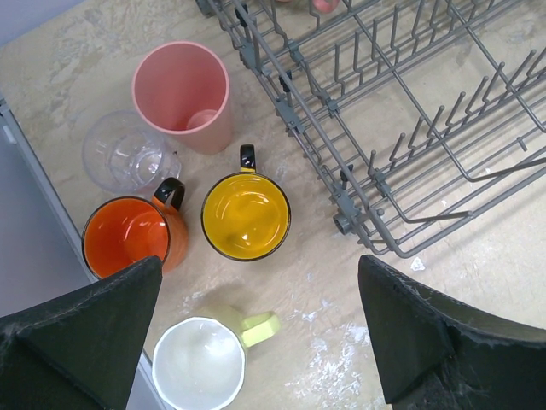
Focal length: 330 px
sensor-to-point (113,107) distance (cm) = 42.5
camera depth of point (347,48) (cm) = 43.0
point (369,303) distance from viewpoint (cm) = 13.1
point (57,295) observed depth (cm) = 37.2
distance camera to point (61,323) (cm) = 7.9
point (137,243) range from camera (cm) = 40.3
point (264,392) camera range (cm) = 39.5
